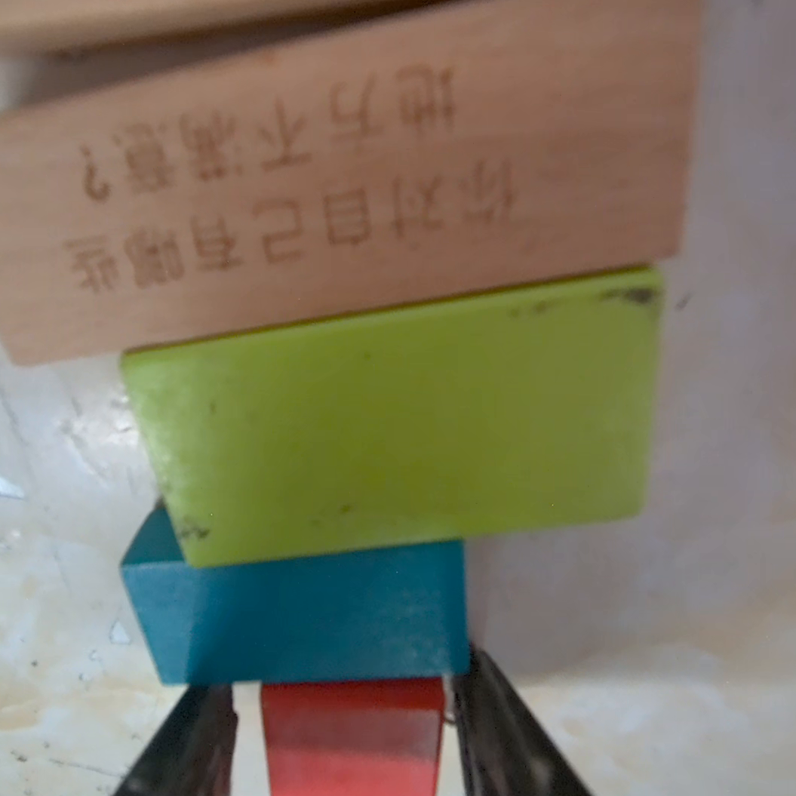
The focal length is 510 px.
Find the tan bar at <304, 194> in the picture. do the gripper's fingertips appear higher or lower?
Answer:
lower
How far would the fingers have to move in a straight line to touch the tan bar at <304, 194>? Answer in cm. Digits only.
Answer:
8.3
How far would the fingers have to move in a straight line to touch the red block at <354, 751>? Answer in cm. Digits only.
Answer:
1.1
